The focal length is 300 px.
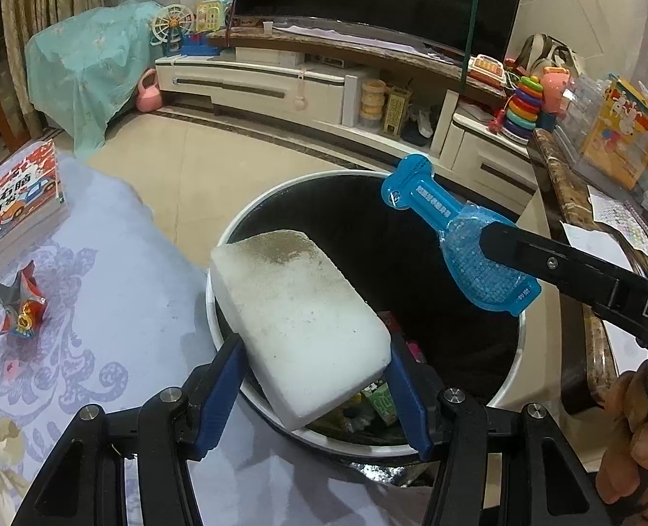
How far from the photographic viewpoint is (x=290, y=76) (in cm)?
99.9

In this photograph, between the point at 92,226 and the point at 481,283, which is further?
the point at 92,226

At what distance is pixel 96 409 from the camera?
0.192 ft

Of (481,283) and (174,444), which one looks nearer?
(174,444)

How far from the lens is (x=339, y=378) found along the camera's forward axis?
0.092 metres

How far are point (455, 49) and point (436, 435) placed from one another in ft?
3.936

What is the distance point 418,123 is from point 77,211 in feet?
3.891

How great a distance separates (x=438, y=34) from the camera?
2.585ft

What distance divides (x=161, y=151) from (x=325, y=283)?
4.544 ft

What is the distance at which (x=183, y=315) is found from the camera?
16.4 cm

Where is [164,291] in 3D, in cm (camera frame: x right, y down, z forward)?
(-10.4, 1.8, 17.4)

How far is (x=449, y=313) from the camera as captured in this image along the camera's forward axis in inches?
9.45

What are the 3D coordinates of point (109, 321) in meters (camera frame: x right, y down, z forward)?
(-0.139, 0.039, 0.155)

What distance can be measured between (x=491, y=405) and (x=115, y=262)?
0.263 m

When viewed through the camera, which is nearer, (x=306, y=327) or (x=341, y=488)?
(x=306, y=327)

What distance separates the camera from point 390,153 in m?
1.050

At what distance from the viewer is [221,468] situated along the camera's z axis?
0.117m
